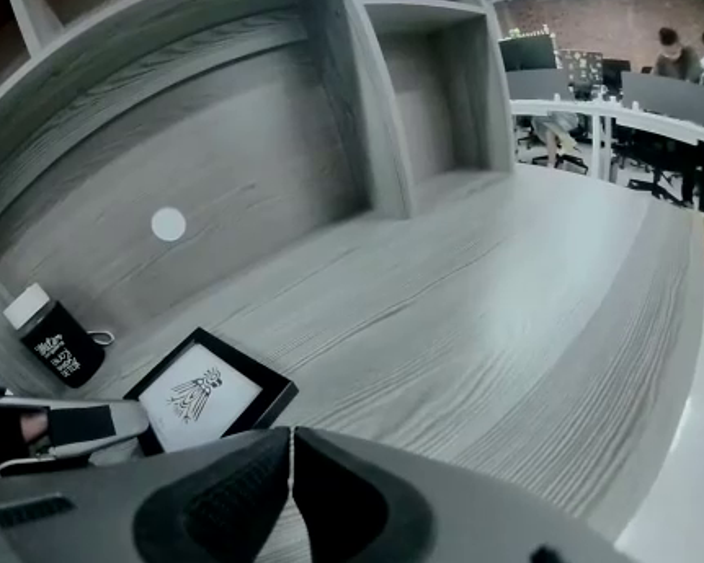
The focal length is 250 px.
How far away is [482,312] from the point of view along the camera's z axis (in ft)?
0.60

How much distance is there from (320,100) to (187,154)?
21.2 cm

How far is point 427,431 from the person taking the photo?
0.396 ft

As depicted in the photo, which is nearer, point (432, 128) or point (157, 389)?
point (157, 389)

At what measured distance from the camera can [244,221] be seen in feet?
1.14

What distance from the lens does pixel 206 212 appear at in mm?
313

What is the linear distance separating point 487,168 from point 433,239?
303 mm

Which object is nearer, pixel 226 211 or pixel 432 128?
pixel 226 211

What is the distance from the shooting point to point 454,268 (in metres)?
0.23

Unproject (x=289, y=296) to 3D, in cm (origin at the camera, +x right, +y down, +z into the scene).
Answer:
(-6.6, 1.5, 26.0)

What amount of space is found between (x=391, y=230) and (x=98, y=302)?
1.490 feet

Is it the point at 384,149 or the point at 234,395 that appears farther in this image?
the point at 384,149

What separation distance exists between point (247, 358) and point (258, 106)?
0.34 m

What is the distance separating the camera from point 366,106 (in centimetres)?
29.0

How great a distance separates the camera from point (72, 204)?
0.20 metres

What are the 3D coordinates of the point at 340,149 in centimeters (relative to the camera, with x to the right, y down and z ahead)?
(-1.1, -21.4, 38.3)

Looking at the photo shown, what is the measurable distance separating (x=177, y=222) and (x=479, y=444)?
0.40 m

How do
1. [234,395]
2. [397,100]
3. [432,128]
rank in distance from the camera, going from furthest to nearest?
[432,128] → [397,100] → [234,395]

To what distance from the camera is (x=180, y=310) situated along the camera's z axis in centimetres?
30.3

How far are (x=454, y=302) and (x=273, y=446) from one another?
0.17 metres

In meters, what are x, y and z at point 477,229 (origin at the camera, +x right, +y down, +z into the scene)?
(0.145, -0.061, 0.283)

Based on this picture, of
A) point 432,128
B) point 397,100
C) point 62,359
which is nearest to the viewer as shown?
point 62,359

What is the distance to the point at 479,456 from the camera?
104 mm
